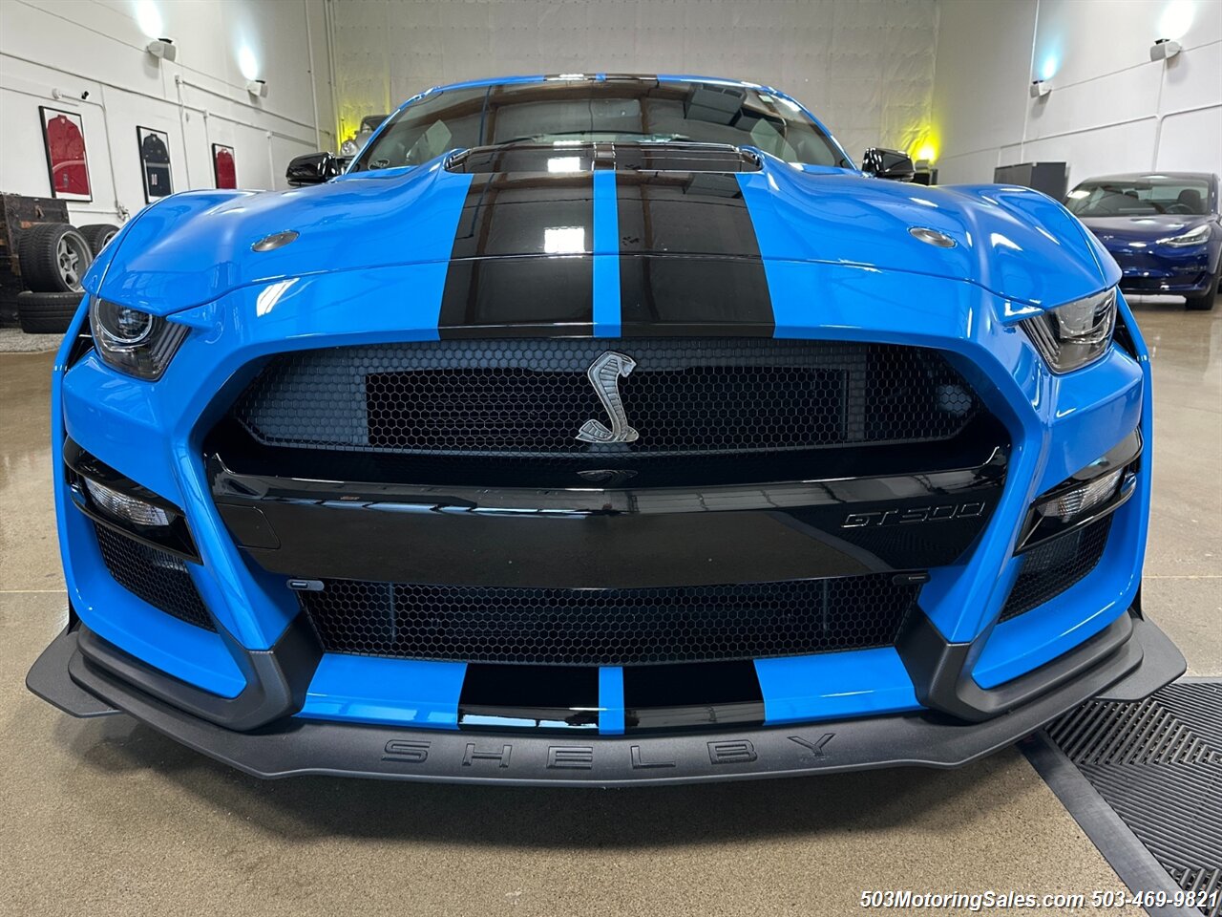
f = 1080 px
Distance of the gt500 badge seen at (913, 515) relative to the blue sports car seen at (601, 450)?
Roughly 51 cm.

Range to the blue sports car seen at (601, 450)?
180 cm or so.

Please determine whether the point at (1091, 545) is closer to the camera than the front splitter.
no

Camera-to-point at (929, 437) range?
Roughly 185 cm.

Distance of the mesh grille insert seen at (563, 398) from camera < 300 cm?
yes

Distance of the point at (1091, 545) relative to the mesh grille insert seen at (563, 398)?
Roughly 106 cm in a straight line.

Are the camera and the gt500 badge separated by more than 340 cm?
no

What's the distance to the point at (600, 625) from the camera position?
About 190 cm.

